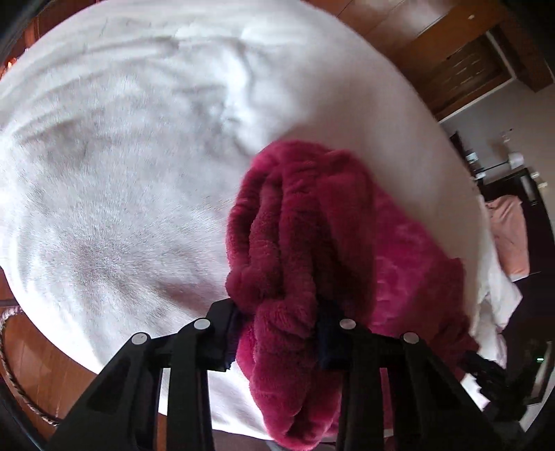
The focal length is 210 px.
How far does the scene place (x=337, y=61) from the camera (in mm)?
295

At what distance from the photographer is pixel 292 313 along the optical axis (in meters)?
0.088

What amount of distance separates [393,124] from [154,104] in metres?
0.365

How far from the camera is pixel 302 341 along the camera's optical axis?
8.6 cm

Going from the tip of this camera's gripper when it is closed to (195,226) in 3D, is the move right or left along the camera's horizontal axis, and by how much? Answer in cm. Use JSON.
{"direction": "left", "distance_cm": 6.6}

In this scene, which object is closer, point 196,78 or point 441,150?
point 196,78

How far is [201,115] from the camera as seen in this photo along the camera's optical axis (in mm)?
198

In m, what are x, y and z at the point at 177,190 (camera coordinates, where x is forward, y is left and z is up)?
(0.175, 0.087, 0.034)

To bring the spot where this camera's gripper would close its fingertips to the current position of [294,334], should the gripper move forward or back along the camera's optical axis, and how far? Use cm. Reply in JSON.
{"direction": "back", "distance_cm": 4.4}

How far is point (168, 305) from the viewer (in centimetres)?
14.8

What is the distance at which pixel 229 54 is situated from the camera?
9.16 inches

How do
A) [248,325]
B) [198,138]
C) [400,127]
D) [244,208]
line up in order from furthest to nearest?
[400,127], [198,138], [244,208], [248,325]

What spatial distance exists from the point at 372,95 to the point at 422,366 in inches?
15.75

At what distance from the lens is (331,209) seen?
121 mm

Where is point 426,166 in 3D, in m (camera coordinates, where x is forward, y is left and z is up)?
(0.321, -0.289, 0.119)

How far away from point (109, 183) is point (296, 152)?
169 millimetres

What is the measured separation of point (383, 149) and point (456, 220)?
0.880 feet

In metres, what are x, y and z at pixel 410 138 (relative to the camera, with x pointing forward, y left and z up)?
(0.316, -0.252, 0.167)

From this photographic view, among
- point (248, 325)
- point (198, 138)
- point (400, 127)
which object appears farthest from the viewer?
point (400, 127)

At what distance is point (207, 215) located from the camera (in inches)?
6.95

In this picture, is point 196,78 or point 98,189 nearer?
point 98,189

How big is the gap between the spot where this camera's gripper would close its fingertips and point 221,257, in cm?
6.1

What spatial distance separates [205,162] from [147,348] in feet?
0.551

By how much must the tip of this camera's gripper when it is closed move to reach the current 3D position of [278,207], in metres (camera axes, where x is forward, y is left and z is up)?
(0.001, -0.002, 0.048)

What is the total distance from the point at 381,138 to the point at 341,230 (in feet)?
0.808

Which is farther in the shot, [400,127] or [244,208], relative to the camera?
[400,127]

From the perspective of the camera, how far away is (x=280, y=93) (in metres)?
0.244
